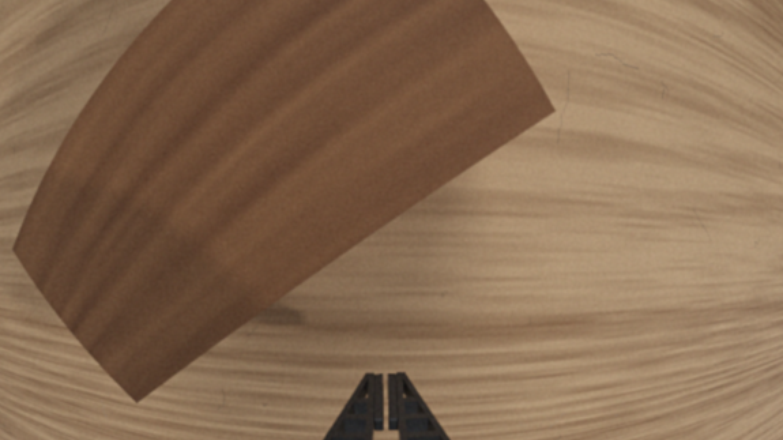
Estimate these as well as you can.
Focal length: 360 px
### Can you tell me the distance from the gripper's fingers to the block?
7 centimeters

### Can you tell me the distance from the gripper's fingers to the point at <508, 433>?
7 centimeters

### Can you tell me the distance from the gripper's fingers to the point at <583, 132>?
9 centimeters

